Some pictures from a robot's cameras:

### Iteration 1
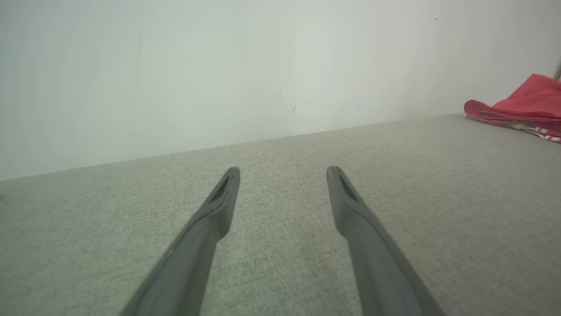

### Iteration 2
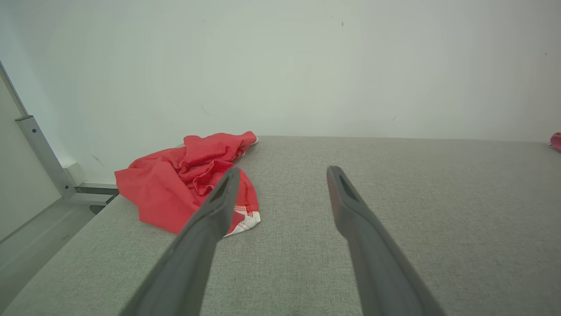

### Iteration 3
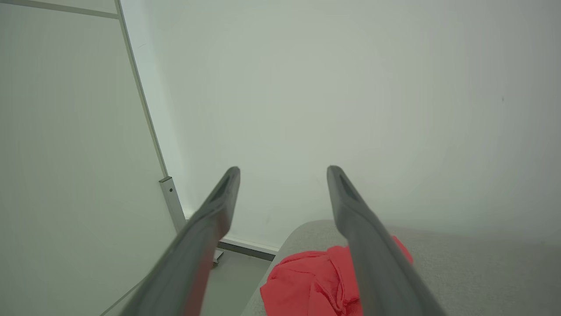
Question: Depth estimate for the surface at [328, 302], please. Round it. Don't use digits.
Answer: Twenty-seven centimetres

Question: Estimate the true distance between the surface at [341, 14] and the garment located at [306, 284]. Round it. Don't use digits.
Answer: Fifty-seven centimetres

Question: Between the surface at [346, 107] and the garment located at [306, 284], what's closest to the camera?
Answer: The garment located at [306, 284]

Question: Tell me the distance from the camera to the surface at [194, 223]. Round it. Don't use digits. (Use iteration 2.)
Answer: Eight centimetres

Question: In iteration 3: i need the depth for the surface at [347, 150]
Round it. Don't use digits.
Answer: Fifty-eight centimetres

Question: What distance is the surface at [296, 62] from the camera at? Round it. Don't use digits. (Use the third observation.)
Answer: Fifty-six centimetres

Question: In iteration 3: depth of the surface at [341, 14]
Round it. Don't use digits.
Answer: Forty-nine centimetres

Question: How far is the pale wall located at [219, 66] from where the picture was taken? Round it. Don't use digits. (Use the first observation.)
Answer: Thirty-eight centimetres

